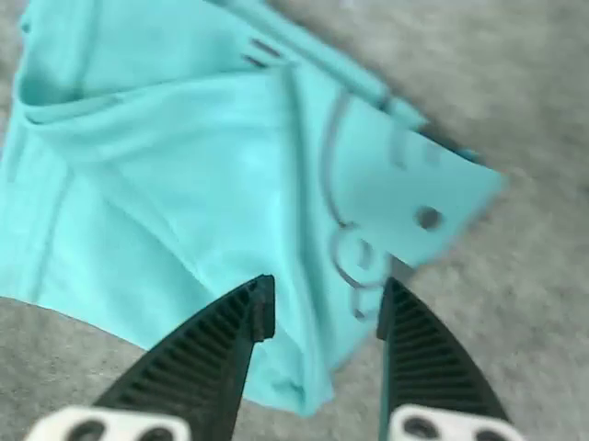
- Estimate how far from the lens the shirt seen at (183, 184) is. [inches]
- about 7.0 in
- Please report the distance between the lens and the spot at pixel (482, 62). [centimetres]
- about 16.4 cm
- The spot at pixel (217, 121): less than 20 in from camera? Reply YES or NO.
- YES
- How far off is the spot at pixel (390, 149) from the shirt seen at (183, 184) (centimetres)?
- about 8.9 cm
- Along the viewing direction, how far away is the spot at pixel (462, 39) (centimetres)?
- about 16.1 cm
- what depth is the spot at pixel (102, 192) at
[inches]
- about 7.0 in
